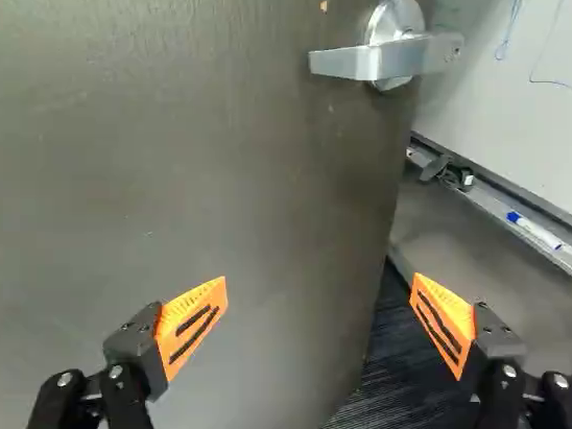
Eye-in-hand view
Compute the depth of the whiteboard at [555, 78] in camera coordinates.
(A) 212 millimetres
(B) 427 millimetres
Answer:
(B) 427 millimetres
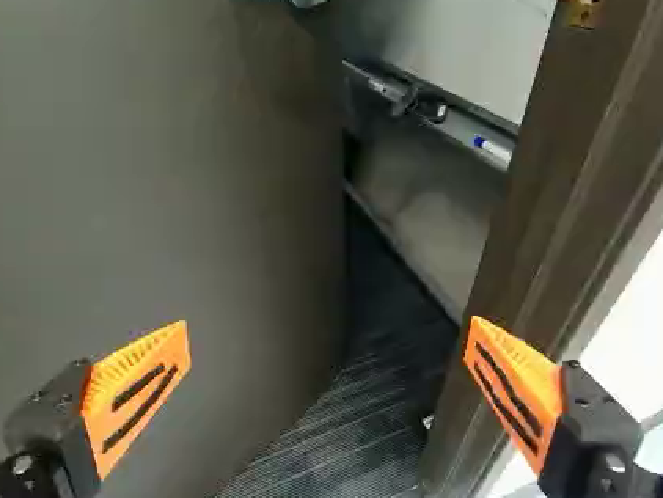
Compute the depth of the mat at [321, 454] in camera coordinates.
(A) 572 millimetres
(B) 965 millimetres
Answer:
(B) 965 millimetres
